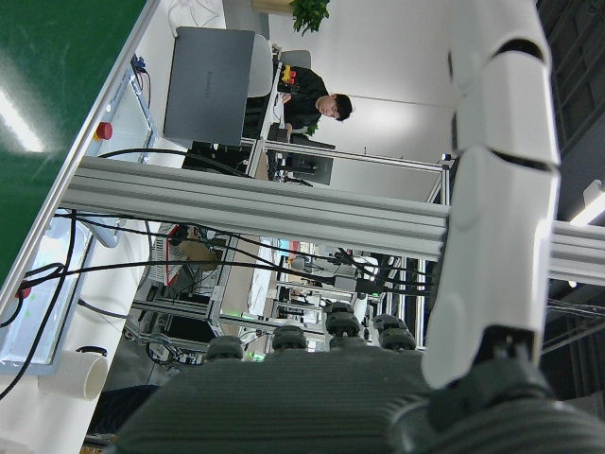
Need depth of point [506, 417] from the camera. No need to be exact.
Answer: 0.07 m.
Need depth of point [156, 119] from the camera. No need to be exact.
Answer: 1.17 m.
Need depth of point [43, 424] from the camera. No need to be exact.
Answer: 0.86 m.
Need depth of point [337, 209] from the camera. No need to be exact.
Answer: 0.49 m.
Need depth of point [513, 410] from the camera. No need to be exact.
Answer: 0.07 m.
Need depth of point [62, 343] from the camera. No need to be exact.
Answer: 0.83 m.
